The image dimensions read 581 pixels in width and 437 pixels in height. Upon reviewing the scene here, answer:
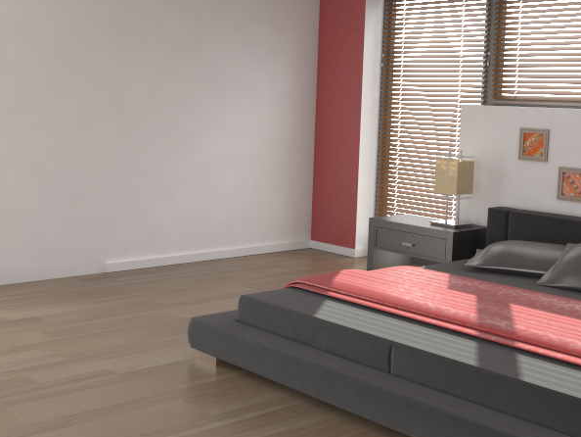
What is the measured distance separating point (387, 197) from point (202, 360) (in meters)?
3.06

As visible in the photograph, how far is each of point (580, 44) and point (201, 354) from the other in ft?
10.3

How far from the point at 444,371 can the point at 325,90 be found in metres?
4.06

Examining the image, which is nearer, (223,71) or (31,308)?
(31,308)

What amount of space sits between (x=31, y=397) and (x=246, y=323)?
993 millimetres

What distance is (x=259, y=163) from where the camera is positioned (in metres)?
6.63

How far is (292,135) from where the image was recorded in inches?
269

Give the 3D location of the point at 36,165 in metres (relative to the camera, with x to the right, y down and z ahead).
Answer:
(-1.59, -0.33, 5.40)

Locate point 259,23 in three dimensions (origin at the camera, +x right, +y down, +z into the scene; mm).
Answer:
(-232, -1466, 6452)

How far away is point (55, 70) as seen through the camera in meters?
5.40

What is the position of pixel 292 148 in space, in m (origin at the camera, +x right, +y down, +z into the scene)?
(0.02, -0.55, 6.84)

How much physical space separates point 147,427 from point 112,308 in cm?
179

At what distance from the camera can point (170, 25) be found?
233 inches

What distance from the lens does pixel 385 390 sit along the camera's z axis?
3.14 meters

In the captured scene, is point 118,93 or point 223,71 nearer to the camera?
point 118,93

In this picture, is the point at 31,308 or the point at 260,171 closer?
the point at 31,308

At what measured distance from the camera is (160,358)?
4.01 meters

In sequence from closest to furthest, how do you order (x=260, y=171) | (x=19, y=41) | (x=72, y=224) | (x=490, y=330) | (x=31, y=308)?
(x=490, y=330) → (x=31, y=308) → (x=19, y=41) → (x=72, y=224) → (x=260, y=171)

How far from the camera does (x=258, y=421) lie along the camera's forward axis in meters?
3.28

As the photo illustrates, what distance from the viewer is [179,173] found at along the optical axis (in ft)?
20.1

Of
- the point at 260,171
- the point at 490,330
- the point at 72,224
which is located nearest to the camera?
the point at 490,330

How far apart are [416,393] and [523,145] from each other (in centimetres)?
277

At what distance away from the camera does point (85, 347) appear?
413 cm
